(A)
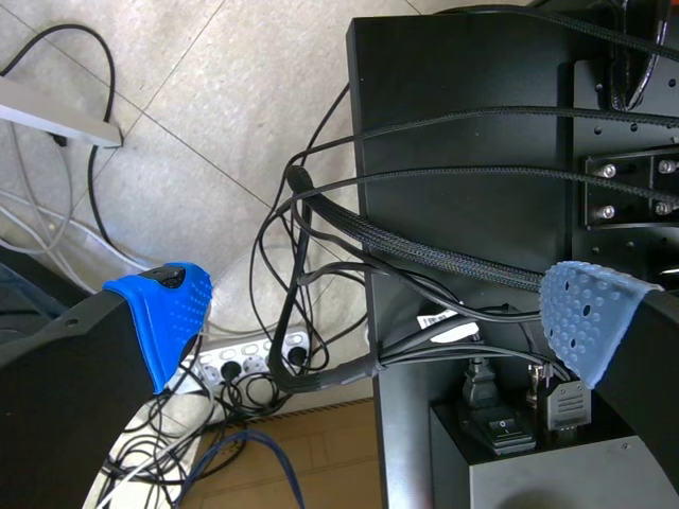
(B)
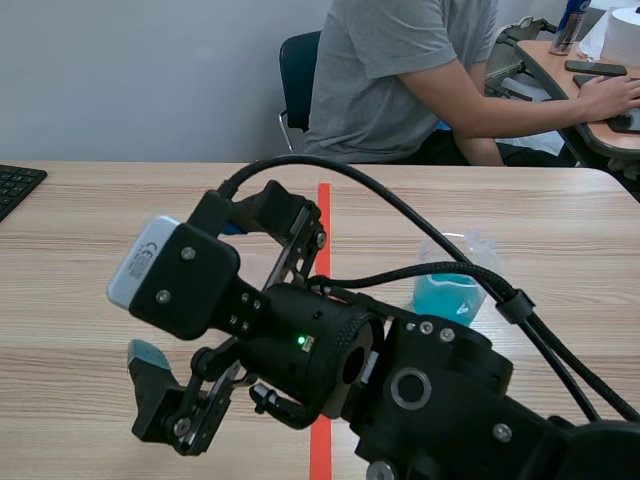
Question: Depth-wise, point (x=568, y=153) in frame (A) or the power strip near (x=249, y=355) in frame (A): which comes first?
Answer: point (x=568, y=153) in frame (A)

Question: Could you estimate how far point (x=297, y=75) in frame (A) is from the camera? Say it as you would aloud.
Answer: eighty-one centimetres

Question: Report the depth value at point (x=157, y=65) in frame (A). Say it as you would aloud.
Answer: seventy-eight centimetres

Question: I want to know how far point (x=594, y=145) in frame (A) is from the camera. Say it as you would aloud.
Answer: thirty-two centimetres

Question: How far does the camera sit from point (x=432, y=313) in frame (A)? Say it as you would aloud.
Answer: thirty-three centimetres

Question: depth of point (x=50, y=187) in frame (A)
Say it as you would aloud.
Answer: eighty centimetres

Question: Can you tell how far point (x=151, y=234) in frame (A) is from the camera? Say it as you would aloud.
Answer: eighty-four centimetres

